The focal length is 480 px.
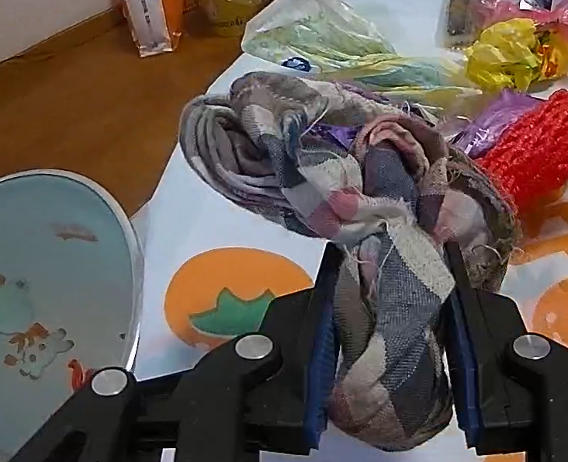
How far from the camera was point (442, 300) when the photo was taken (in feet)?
0.294

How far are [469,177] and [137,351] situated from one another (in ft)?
0.487

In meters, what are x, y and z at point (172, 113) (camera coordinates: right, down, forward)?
(-0.335, -0.328, 1.356)

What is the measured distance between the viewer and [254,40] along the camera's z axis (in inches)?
9.98

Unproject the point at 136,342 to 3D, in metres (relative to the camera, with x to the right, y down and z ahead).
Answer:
(-0.065, 0.049, 0.198)

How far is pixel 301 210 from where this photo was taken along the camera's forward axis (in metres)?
0.103

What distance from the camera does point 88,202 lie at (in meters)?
0.285

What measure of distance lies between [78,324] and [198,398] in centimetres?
36.8

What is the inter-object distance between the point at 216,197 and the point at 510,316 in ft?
0.579

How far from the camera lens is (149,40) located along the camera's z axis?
154.2 centimetres

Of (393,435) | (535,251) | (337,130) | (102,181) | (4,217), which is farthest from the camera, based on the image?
(102,181)

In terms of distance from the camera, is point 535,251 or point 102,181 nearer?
point 535,251

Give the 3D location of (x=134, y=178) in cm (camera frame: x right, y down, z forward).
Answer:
(-39.6, -12.3, 121.6)

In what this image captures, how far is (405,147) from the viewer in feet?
0.360

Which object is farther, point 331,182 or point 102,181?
point 102,181

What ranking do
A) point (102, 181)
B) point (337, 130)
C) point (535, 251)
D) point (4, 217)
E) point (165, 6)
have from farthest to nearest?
1. point (165, 6)
2. point (102, 181)
3. point (4, 217)
4. point (535, 251)
5. point (337, 130)

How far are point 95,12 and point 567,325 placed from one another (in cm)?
202.7

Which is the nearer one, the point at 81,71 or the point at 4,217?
the point at 4,217

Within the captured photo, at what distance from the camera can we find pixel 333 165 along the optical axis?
103 mm

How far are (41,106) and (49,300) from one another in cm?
139.7

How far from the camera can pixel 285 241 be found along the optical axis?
0.216 meters

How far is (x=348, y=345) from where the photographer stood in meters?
0.097

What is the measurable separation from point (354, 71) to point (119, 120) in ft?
4.155
